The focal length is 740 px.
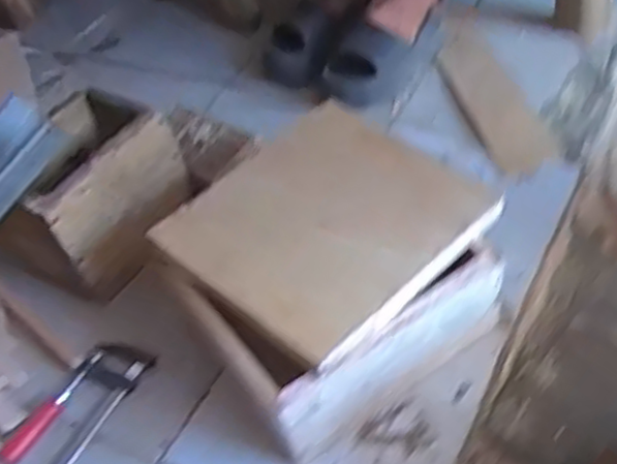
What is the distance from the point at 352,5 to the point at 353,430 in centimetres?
72.3

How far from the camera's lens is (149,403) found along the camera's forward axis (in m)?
0.824

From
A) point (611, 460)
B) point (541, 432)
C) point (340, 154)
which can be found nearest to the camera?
point (611, 460)

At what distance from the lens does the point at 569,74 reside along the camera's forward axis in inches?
43.43

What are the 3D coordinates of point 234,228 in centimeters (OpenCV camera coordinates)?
(-7.4, -0.2, 76.7)

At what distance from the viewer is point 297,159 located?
2.624 feet

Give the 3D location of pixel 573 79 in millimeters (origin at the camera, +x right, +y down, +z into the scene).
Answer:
(399, -231, 1094)

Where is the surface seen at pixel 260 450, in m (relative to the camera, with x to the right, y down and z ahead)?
(-0.048, 0.225, 0.753)

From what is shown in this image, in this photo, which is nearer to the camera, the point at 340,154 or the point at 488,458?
the point at 488,458

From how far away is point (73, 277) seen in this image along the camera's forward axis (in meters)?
0.901

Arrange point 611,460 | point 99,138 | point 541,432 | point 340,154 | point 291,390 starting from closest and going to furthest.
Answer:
point 611,460
point 291,390
point 541,432
point 340,154
point 99,138

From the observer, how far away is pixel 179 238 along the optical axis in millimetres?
770

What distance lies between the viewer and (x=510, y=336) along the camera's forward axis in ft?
2.687

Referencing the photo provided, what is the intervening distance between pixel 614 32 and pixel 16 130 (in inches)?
34.65

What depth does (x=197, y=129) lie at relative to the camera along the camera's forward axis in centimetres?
100.9

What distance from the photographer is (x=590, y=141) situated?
39.87 inches

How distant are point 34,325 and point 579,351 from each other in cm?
63.3

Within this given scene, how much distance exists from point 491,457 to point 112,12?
99.3cm

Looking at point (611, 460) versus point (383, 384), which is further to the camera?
point (383, 384)

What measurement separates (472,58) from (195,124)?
0.438 meters

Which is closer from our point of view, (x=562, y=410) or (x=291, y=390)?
(x=291, y=390)

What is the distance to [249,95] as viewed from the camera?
1199mm

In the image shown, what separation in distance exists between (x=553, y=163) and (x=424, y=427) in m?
0.435
